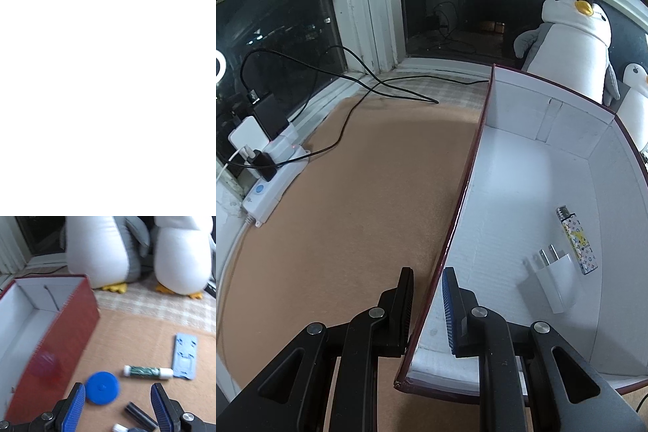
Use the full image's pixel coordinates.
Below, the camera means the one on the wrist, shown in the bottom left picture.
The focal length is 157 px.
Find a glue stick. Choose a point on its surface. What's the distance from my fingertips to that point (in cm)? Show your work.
Where the fingertips would meet: at (118, 389), depth ≈ 12.9 cm
Glue stick: at (148, 372), depth ≈ 21.9 cm
Ahead = object depth − fingertip depth = 21.9 − 12.9 = 9.0 cm
Right of the fingertips ≈ 4.4 cm
Down from the fingertips ≈ 0.1 cm
Distance = √(ahead² + right² + down²) = √(9.0² + 4.4² + 0.1²) = 10.0 cm
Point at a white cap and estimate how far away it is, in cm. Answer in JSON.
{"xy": [120, 429], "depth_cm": 18.6}
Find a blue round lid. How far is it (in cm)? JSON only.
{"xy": [103, 387], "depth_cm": 21.7}
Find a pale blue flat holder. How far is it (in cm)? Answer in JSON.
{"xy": [185, 360], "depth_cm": 23.0}
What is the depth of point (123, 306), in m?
0.31
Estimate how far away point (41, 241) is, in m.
0.43
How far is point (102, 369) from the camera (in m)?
0.25
